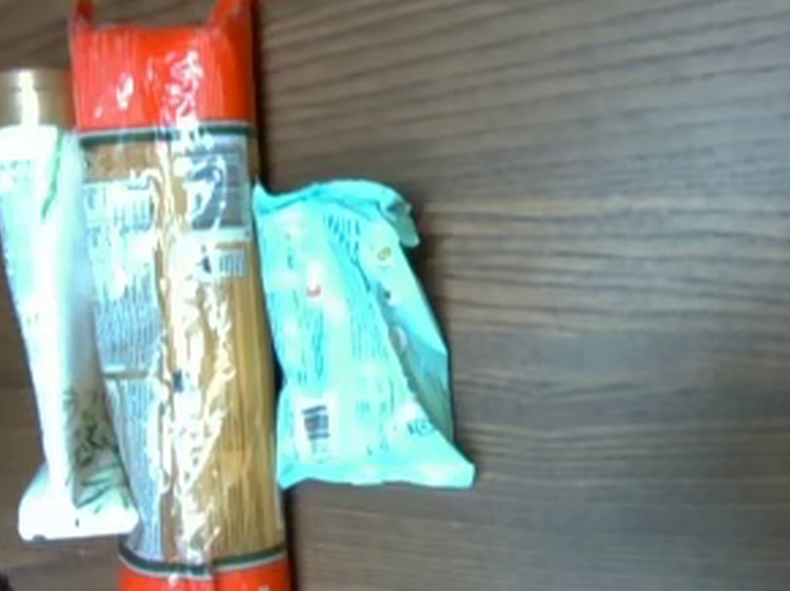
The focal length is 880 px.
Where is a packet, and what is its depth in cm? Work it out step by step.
Position in the image: (365, 408)
Edge pixels: (350, 182), (377, 482)
Span in the image = sqrt((377 - 350)^2 + (482 - 182)^2) = 301 px
True span ≈ 12.3 cm
Depth = focal length * true span / span in the image = 880 * 12.3 / 301 = 36.0 cm
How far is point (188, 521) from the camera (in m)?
0.362
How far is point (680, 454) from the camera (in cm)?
34.2
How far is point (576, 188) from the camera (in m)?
0.351
